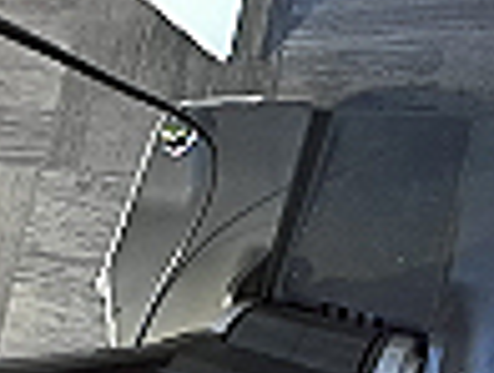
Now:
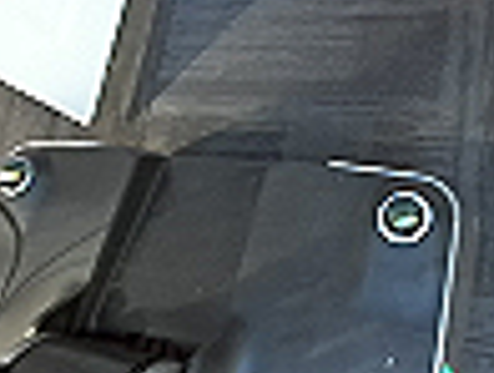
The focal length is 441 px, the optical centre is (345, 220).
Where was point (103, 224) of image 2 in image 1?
[279, 187]
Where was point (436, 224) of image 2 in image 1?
out of view
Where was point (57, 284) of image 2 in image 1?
[236, 250]
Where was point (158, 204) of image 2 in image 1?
[338, 163]
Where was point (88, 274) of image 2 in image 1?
[269, 240]
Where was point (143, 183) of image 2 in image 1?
[317, 141]
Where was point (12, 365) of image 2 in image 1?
[227, 334]
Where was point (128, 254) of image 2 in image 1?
[307, 220]
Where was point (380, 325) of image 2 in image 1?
out of view
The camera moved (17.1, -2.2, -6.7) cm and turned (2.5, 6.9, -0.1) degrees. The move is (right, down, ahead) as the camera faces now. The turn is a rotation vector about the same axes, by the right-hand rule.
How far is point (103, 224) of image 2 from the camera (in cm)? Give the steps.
In image 1: (279, 187)
Lens distortion: small
Without the rotation = (279, 187) rotated by (-2.5, -6.9, 0.1) degrees = (224, 206)
Disparity in x = 224 - 103 = 121 px
Pixels from centre = 224 - 345 = -121 px
Depth = (focal length · move right - pixels from centre · move ahead) / disparity = (441 · 17.1 - (-121) · (-6.7)) / 121 = (7541.1 - 810.7) / 121 = 6730.4 / 121 = 55.6 cm
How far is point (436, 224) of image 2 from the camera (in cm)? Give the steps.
In image 1: out of view, so can't triangulate
Depth ≈ 44.9 cm
